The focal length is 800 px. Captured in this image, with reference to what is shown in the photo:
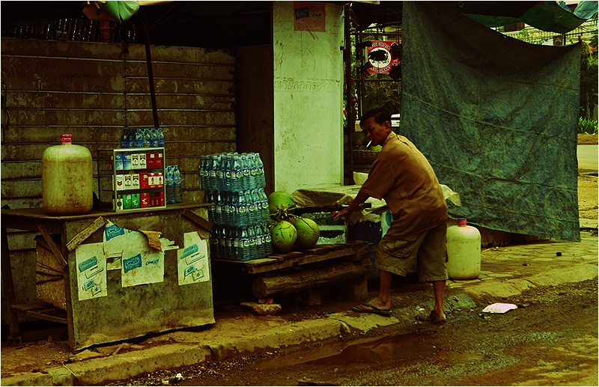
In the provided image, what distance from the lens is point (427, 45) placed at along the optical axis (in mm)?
9680

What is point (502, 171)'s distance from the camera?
10.8m

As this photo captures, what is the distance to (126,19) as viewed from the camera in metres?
6.43

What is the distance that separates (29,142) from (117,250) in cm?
222

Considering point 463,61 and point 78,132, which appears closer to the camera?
point 78,132

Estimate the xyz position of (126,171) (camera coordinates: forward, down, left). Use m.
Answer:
(6.56, -0.18, 1.41)

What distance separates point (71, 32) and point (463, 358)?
536 cm

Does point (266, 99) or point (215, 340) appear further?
point (266, 99)

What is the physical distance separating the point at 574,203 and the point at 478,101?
2.25 meters

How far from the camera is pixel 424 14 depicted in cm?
960

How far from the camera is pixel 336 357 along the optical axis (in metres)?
6.71

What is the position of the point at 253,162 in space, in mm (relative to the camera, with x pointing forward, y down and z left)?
(7574, -296, 434)

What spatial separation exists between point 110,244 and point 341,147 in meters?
4.11

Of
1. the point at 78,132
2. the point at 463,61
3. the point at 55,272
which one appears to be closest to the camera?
the point at 55,272

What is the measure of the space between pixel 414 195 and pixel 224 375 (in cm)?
262

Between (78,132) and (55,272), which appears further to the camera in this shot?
(78,132)

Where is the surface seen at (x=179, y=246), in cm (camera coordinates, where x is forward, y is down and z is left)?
(686, 45, 103)

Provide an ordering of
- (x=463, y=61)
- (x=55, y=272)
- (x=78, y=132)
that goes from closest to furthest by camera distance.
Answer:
(x=55, y=272)
(x=78, y=132)
(x=463, y=61)

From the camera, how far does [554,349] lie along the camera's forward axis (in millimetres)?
6809

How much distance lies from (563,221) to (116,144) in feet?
20.7

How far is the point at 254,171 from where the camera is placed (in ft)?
24.8

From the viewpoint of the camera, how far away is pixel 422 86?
9.59 m

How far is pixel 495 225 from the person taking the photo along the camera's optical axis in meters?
10.7
